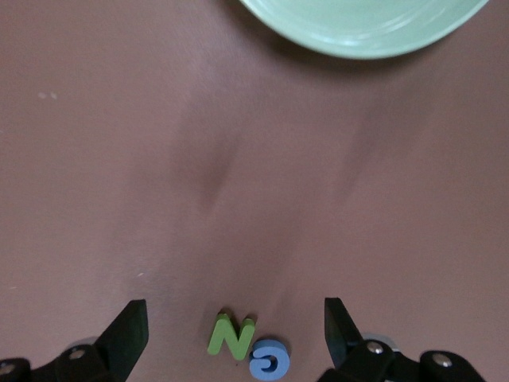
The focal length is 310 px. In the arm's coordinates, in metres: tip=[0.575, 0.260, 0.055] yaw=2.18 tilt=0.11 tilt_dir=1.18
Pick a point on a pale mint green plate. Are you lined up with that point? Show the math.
Pale mint green plate: pixel (364, 29)
Going straight down, the gripper lands at: (235, 257)
Error right in the image: about 0.083 m
Error up in the image: about 0.151 m
Image right, in the arm's axes = (cos(yaw), sin(yaw)) = (cos(2.18), sin(2.18)) = (-0.572, 0.820)
Image up, in the arm's axes = (-sin(yaw), cos(yaw)) = (-0.820, -0.572)
Move = error right * image right + error up * image up = 0.083 * (-0.572, 0.820) + 0.151 * (-0.820, -0.572) = (-0.171, -0.018) m
Goal = tip + move = (0.575, 0.260) + (-0.171, -0.018) = (0.404, 0.242) m
Length of the move = sqrt((-0.171)^2 + (-0.018)^2) = 0.172 m
Lined up (within 0.02 m)? 0.172 >= 0.02, so no
